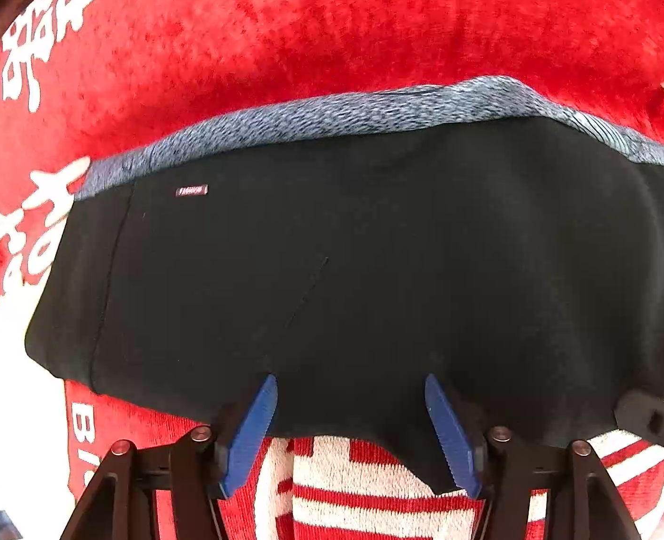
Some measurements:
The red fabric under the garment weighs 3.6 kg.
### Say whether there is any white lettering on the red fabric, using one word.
Yes

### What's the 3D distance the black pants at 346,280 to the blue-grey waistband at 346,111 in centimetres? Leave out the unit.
10.9

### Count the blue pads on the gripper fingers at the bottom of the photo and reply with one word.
Two

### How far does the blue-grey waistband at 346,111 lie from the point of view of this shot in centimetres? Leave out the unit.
16.8

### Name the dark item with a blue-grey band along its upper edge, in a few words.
A black garment

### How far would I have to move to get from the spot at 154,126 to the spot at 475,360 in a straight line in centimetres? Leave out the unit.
32.1

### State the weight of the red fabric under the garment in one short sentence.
The red fabric weighs 3.6 kg.

